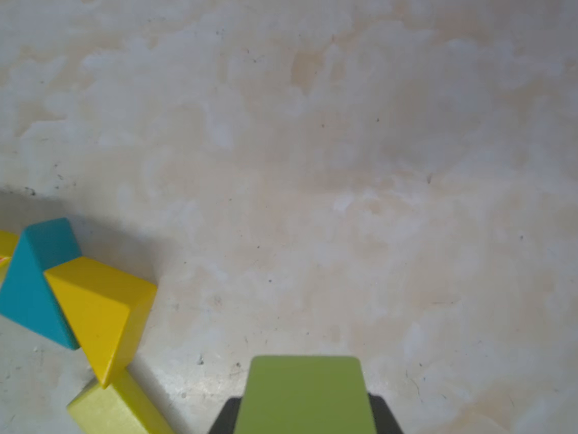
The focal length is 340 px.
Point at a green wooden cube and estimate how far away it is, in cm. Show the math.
Pixel: (304, 408)
Endpoints: (234, 426), (376, 426)
Size in the image = 376 − 234 = 142 px
Physical size ≈ 2.9 cm
Depth = focal length × physical size ÷ size in the image = 340 × 2.9 ÷ 142 = 6.9 cm
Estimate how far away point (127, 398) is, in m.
0.182
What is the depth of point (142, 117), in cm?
17.9
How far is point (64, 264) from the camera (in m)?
0.171
